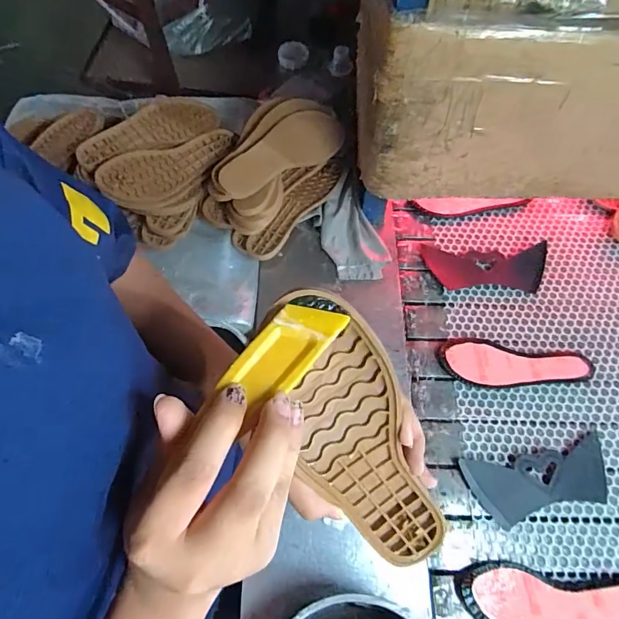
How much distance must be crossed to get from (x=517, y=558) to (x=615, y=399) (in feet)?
0.944

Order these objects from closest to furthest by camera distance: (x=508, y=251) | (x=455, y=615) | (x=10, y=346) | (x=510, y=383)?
(x=10, y=346) < (x=455, y=615) < (x=510, y=383) < (x=508, y=251)

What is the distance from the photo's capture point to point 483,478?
0.607 m

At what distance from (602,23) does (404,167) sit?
25.4 cm

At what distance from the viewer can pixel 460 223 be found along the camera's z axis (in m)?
0.790

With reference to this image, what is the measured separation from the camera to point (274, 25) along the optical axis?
112.0cm

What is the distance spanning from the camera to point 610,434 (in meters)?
0.633

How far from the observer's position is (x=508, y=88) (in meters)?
0.490

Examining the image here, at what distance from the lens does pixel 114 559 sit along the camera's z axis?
21.8 centimetres

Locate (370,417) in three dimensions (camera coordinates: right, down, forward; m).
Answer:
(0.040, 0.071, 0.277)

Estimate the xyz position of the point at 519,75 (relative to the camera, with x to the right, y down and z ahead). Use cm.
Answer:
(23.5, -26.2, 47.3)

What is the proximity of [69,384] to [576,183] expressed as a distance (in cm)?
68.9

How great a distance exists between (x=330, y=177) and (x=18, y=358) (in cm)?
66.9

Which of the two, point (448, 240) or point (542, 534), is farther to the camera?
point (448, 240)

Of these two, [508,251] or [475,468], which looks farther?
[508,251]

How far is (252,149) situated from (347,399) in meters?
0.508

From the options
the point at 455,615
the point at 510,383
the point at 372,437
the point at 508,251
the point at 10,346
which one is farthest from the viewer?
the point at 508,251

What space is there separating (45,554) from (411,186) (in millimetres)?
594

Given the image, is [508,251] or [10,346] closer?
[10,346]

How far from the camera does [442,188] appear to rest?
634mm

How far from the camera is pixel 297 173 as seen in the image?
737mm

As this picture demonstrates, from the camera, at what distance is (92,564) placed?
8.02 inches

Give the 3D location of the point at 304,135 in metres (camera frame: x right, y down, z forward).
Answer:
(-0.008, -0.282, 0.687)
